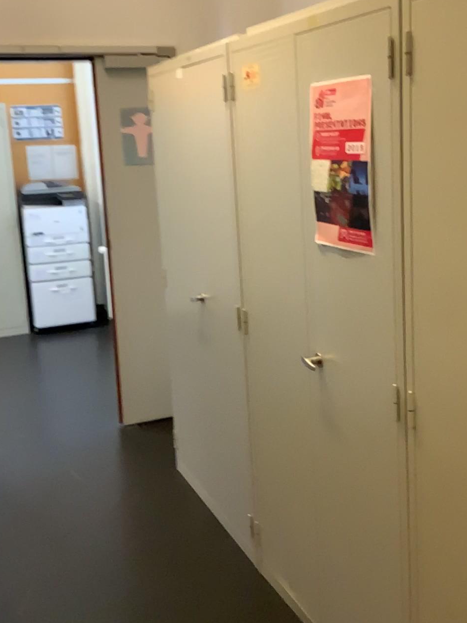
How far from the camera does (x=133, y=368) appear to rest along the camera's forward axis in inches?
180

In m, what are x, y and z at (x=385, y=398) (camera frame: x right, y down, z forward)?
(0.38, 0.22, 1.97)

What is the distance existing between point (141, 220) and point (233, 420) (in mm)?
1811

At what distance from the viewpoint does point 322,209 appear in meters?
2.14

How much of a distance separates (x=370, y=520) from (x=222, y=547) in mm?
1185

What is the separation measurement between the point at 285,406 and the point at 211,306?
681 mm

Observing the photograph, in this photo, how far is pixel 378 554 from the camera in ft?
6.89

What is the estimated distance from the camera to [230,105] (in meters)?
2.70

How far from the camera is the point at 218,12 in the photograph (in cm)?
418

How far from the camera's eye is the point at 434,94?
63.3 inches

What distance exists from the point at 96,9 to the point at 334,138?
246cm

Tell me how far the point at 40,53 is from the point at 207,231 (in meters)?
1.56

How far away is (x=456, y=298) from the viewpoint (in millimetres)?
1633

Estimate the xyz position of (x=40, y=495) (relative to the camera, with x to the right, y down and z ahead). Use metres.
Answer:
(-0.88, 0.84, 3.70)

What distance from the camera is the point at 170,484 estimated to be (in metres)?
3.79

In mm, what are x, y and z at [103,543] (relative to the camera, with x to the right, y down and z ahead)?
(-520, 930, 3239)

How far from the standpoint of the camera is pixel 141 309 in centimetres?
450
